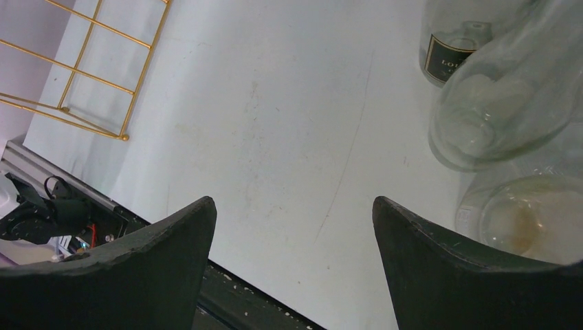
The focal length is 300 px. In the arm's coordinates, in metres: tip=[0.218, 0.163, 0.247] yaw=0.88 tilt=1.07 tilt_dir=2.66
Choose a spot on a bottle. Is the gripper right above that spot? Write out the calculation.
Bottle: pixel (509, 102)
Going straight down, the gripper lands at: (364, 205)
Offset right in the image ≈ 0.116 m
Offset up in the image ≈ 0.058 m
Image right, in the arm's axes = (cos(yaw), sin(yaw)) = (cos(0.88), sin(0.88)) = (0.637, 0.771)
Image up, in the arm's axes = (-sin(yaw), cos(yaw)) = (-0.771, 0.637)
Move = offset right * image right + offset up * image up = 0.116 * (0.637, 0.771) + 0.058 * (-0.771, 0.637) = (0.029, 0.126) m
Goal = tip + move = (0.218, 0.163) + (0.029, 0.126) = (0.247, 0.289) m
Length of the move = sqrt(0.029^2 + 0.126^2) = 0.129 m
Lined up (within 0.02 m)? 0.129 >= 0.02, so no
